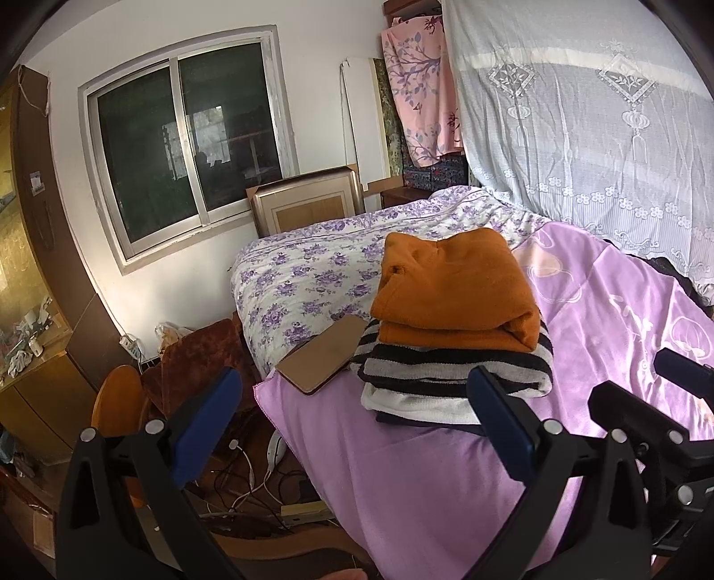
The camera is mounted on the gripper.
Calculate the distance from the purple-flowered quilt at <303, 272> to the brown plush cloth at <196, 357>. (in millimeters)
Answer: 336 millimeters or so.
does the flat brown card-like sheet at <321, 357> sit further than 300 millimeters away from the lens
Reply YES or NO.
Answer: YES
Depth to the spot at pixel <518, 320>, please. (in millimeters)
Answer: I'd say 191 millimeters.
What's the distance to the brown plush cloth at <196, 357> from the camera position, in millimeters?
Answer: 568 millimeters.
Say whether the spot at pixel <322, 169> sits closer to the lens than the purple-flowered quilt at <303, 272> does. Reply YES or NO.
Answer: NO
